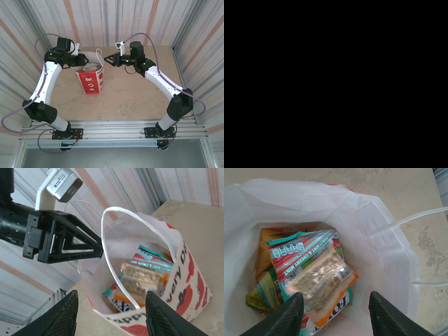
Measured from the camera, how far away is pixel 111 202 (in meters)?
0.668

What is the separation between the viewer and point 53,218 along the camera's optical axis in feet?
0.581

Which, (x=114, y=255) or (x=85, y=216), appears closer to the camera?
(x=114, y=255)

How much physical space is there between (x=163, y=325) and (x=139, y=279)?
20.2cm

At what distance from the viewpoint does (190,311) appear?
0.775ft

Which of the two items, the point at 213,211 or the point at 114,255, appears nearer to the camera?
the point at 114,255

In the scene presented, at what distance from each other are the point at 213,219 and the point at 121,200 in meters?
0.393

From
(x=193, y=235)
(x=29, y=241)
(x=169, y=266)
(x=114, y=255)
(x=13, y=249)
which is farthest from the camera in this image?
(x=13, y=249)

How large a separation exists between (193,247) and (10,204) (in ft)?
1.625

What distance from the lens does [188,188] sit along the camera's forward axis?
0.557 metres

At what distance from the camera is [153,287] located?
24.0cm

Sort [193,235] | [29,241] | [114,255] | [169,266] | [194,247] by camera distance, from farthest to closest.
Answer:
[193,235] > [194,247] > [114,255] > [169,266] > [29,241]

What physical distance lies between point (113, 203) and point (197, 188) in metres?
0.355

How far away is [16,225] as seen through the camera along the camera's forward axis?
0.196m

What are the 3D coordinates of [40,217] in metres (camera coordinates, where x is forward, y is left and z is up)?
(0.169, 0.088, 0.042)

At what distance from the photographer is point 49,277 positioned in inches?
27.87

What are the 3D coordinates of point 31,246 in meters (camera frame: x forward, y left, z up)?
(0.174, 0.100, 0.005)

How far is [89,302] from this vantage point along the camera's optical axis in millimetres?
564

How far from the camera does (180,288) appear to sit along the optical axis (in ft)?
0.605

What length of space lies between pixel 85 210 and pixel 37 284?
444mm

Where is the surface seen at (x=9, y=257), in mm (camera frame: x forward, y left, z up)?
(593, 444, -29)

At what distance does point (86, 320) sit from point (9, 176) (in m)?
0.492

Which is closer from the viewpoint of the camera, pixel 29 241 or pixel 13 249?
pixel 29 241
